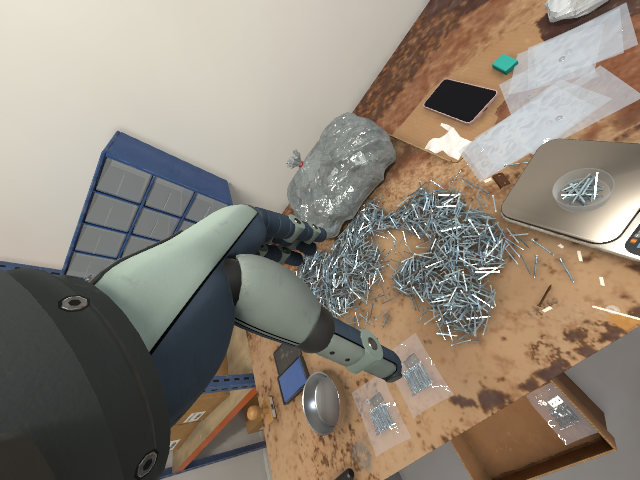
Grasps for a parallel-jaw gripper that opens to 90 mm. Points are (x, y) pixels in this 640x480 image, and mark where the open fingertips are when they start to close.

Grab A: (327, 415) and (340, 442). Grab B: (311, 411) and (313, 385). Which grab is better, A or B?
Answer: A

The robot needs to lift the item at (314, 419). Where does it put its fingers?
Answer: [[318, 365], [320, 390]]

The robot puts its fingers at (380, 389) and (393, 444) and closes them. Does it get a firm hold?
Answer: Yes

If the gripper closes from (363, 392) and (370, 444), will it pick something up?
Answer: No

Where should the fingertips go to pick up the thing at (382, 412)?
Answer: [[377, 390], [392, 444]]

